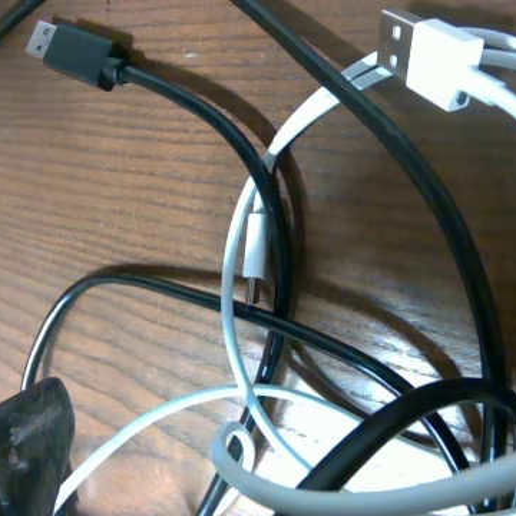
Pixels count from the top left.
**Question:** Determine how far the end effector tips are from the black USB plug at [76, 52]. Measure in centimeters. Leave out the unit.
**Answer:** 12.5

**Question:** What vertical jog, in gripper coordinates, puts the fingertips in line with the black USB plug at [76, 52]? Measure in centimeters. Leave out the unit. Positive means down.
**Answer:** -6.9

